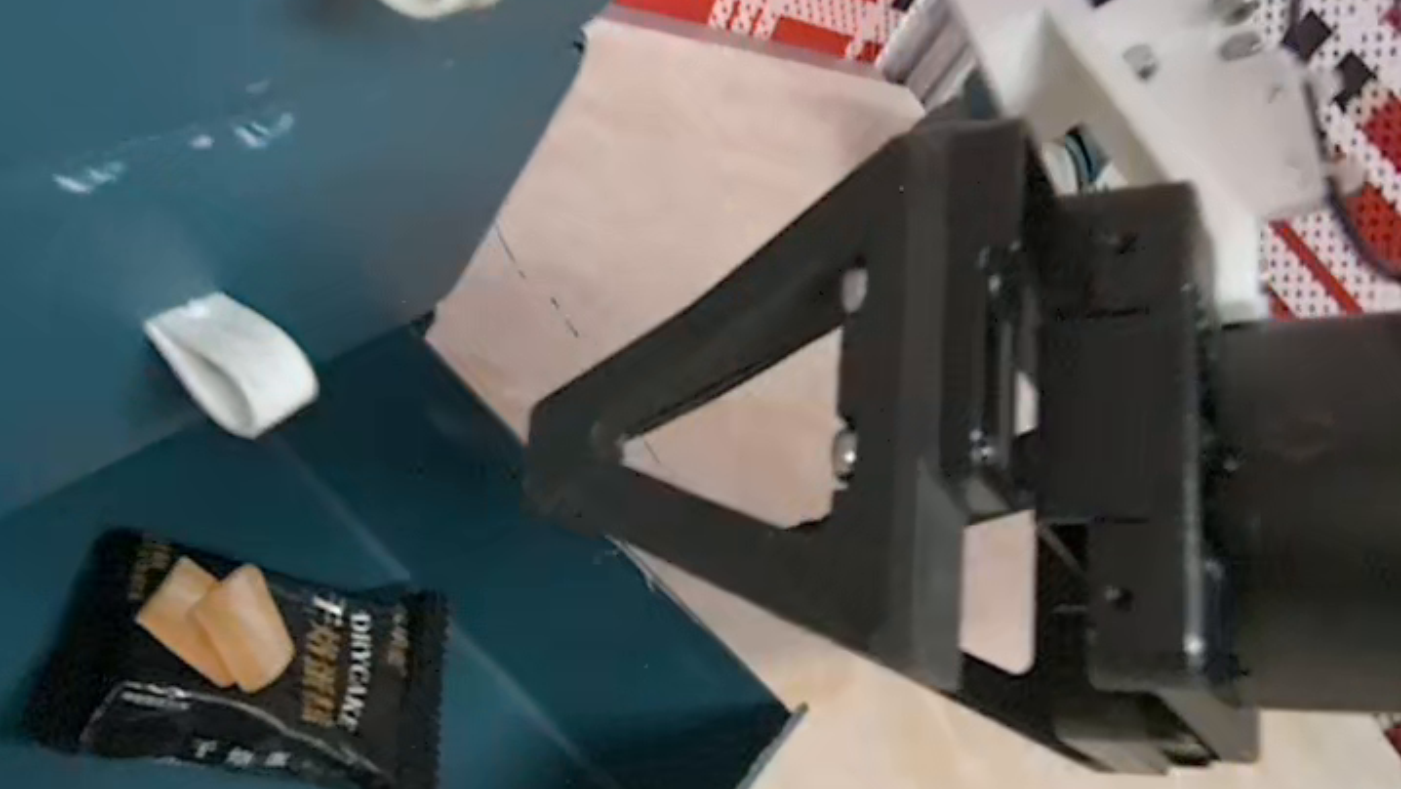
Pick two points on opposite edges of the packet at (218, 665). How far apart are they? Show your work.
Real size ≈ 8.2 cm
Edges: (60, 632), (440, 712)
Apparent size = √((440 - 60)² + (712 - 632)²) = 388 px
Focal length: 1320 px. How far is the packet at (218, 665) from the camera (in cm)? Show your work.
Distance = focal length × real size / apparent size = 1320 × 8.2 / 388 = 27.9 cm
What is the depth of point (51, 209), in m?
0.166
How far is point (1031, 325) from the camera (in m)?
0.178
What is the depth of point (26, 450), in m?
0.202
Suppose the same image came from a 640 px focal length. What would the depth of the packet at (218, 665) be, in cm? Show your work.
Distance = focal length × real size / apparent size = 640 × 8.2 / 388 = 13.5 cm
